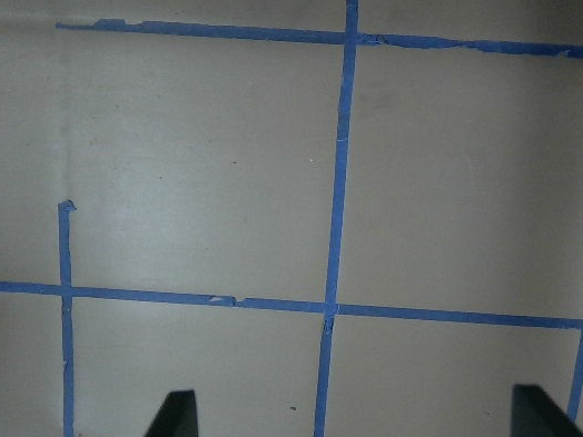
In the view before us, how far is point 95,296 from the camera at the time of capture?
1.611 feet

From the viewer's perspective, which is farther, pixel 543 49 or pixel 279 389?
pixel 279 389

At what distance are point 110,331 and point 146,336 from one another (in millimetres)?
34

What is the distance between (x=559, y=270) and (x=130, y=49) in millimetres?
426

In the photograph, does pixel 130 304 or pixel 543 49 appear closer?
pixel 543 49

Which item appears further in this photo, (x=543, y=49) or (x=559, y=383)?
(x=559, y=383)

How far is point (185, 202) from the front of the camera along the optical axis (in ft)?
1.53

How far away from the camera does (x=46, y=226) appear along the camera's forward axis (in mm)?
480

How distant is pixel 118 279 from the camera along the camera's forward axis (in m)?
0.49

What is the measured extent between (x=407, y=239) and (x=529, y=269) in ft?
0.38

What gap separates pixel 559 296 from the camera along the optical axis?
0.46m

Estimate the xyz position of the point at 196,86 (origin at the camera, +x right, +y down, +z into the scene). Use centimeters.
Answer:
(-8.2, -11.4, 44.5)

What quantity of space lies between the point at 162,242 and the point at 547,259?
35.1 cm

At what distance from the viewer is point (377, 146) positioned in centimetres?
44.6

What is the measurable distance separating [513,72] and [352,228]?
191mm

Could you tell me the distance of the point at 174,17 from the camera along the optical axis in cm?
43.4

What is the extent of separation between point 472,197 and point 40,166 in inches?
15.16

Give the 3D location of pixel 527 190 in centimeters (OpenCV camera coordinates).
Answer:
(20.9, -2.5, 44.6)

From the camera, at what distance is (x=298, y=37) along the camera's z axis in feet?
1.41

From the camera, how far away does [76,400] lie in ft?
1.69

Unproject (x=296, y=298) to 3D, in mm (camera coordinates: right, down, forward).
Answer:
(5, 74, 480)
